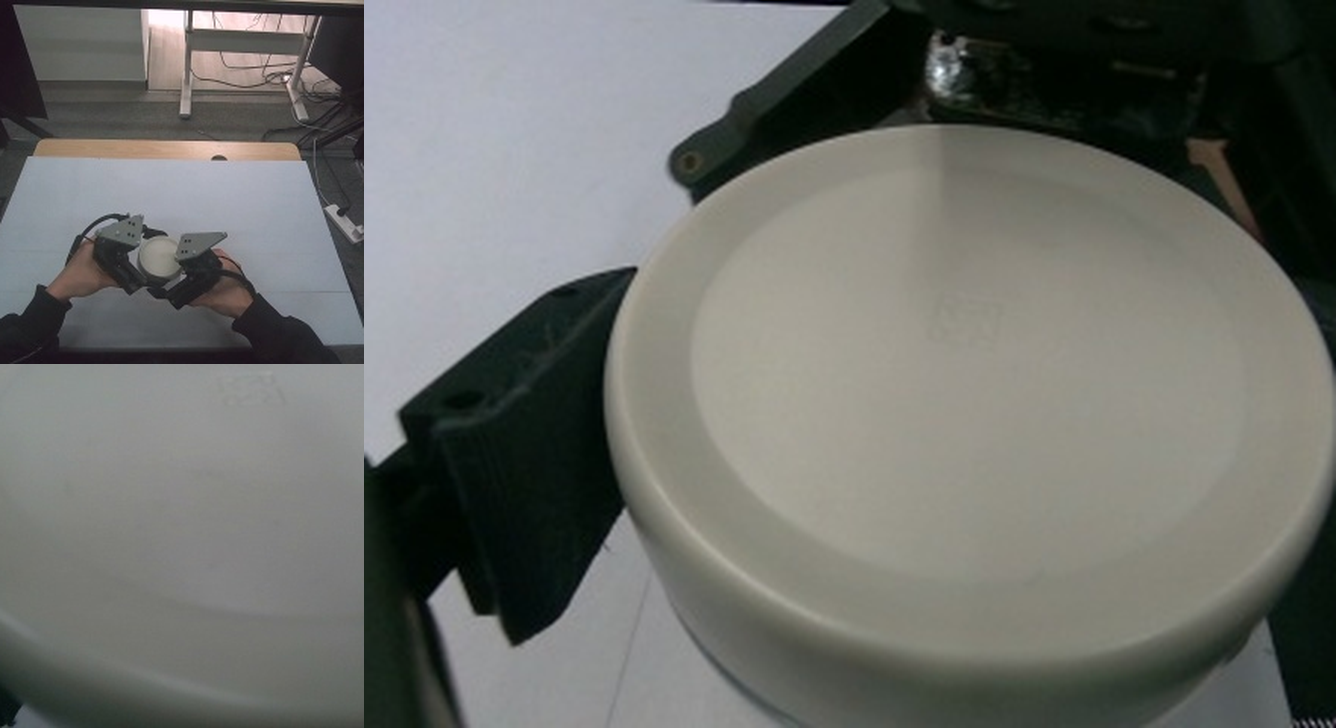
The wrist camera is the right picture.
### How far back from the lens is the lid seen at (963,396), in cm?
Depth: 7.3 centimetres.

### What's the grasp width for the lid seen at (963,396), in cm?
Roughly 8.0 centimetres.

